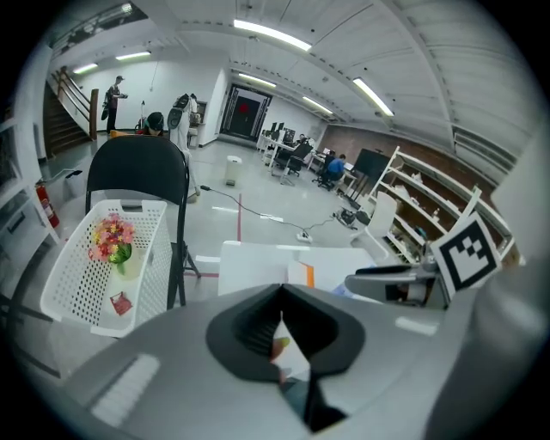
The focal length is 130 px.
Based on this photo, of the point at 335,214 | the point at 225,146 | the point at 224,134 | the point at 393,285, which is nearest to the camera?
the point at 393,285

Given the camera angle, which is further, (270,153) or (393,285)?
(270,153)

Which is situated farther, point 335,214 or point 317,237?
point 335,214

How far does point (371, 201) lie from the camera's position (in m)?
2.998

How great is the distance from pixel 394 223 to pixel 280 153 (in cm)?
323.1

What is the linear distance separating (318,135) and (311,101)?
186.5 centimetres

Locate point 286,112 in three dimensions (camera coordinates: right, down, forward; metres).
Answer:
(0.308, -4.487, 4.518)

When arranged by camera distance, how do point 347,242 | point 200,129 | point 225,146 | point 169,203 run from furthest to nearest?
point 225,146
point 200,129
point 347,242
point 169,203

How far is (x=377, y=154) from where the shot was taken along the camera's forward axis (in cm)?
290.0

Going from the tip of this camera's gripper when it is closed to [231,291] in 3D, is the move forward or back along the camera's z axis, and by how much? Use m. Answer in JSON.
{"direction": "forward", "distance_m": 0.259}

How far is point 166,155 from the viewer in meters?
0.295

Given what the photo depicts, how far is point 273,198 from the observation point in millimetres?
2004

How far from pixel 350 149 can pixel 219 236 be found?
5266mm

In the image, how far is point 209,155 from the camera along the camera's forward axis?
2.712m

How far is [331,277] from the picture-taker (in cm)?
56.8

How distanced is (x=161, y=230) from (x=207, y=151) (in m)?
3.648

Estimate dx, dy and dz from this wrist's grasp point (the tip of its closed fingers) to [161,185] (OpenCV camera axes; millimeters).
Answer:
(-368, -157, 198)

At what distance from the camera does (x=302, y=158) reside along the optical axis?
254.6 centimetres

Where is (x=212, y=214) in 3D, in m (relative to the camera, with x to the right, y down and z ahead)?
(-0.686, -0.048, 1.251)

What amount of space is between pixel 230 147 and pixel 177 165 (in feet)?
16.099

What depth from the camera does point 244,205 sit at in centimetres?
157.3

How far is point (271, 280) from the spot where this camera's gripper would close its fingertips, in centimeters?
39.0

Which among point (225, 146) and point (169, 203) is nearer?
point (169, 203)

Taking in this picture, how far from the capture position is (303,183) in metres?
3.415

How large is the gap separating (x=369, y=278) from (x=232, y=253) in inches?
18.28

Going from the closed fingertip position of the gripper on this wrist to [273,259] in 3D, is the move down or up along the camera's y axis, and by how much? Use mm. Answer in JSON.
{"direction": "down", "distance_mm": 119}

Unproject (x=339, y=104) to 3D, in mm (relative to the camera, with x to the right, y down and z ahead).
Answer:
(2096, -4031, 3412)
